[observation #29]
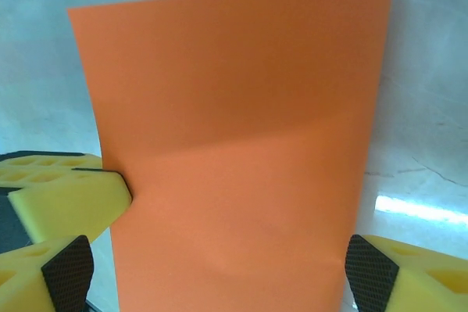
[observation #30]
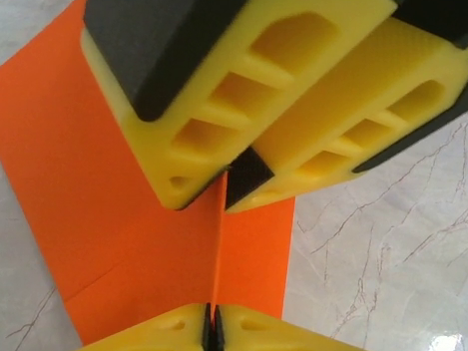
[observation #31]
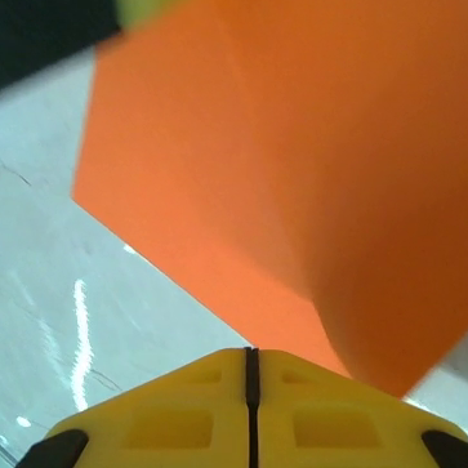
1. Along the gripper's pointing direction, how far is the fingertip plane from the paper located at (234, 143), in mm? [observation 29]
Something like 38mm.
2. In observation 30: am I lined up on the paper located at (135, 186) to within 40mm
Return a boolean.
true
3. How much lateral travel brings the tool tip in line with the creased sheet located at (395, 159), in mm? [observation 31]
Roughly 24mm right for the creased sheet located at (395, 159).
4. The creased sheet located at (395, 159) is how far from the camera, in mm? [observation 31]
85mm, roughly.
